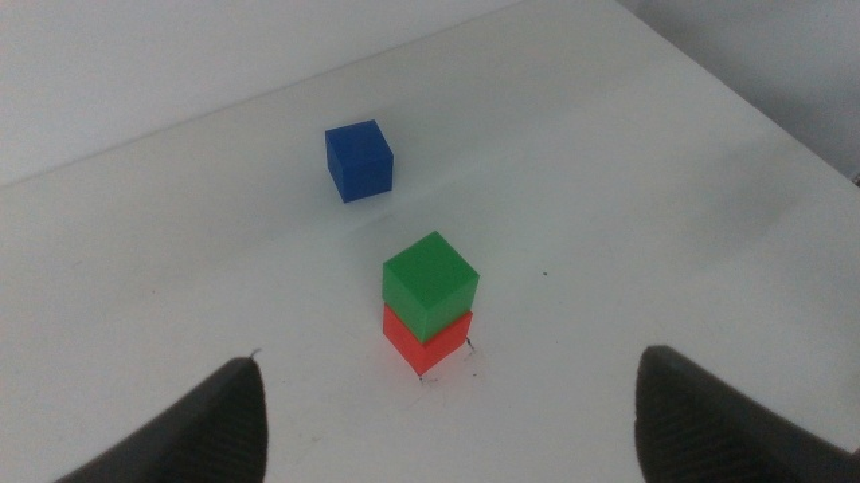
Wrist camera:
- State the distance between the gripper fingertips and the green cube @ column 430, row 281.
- 30.4 centimetres
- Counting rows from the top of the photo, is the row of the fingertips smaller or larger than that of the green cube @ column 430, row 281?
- larger
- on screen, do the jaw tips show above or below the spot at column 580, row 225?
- below
